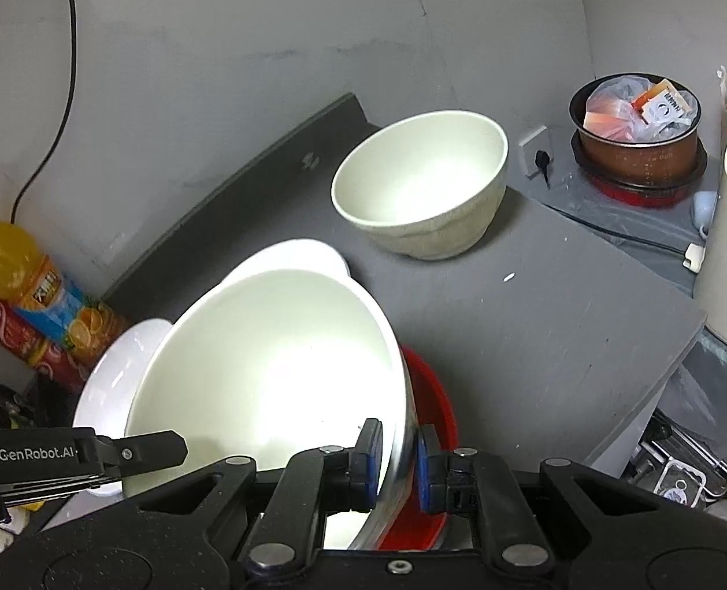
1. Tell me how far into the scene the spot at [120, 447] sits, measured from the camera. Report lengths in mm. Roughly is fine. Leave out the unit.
151
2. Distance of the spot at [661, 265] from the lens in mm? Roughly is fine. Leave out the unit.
508
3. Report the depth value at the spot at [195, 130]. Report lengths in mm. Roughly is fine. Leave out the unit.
478
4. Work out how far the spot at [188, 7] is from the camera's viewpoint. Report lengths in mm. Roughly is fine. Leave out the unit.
387
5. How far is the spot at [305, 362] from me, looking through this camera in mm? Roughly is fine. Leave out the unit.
197
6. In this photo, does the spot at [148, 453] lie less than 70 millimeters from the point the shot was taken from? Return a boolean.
false
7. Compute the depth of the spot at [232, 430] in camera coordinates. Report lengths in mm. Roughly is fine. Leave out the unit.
196
